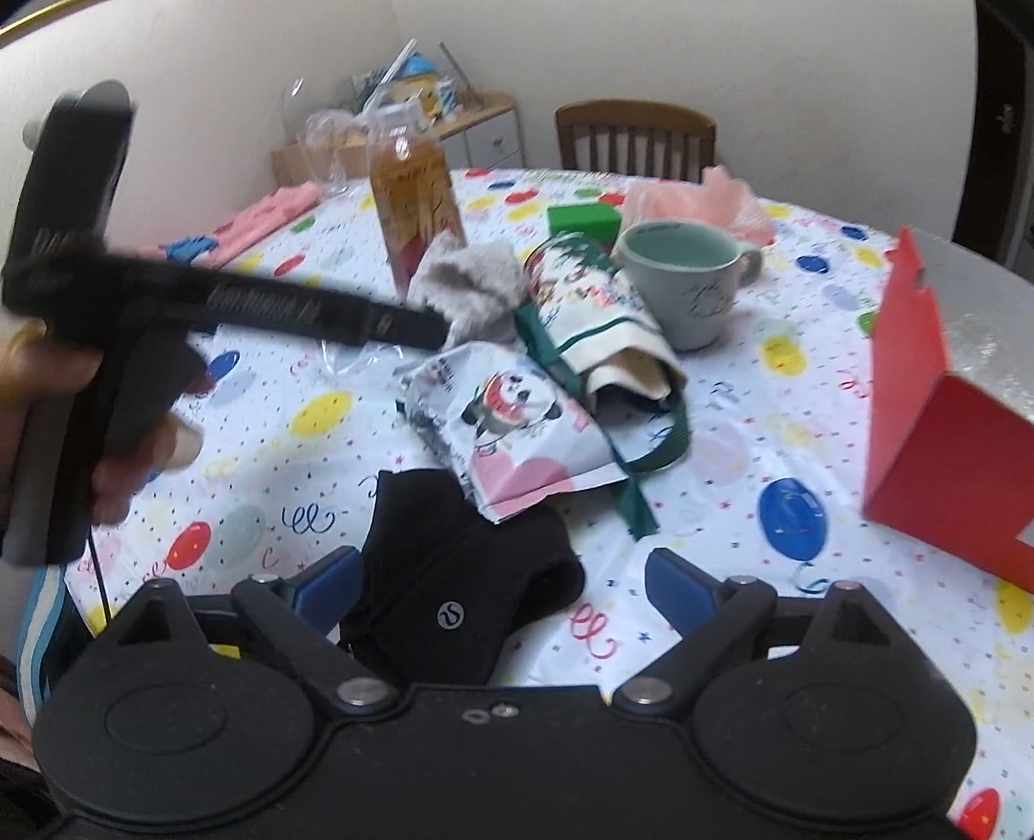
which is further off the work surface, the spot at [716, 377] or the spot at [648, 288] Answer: the spot at [648, 288]
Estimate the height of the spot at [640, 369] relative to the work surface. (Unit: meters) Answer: approx. 0.04 m
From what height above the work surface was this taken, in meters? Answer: approx. 0.22 m
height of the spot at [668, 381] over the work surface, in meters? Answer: approx. 0.02 m
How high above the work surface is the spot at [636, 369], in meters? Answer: approx. 0.04 m
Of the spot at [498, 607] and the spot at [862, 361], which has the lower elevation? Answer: the spot at [862, 361]
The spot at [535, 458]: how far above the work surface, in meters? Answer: approx. 0.04 m
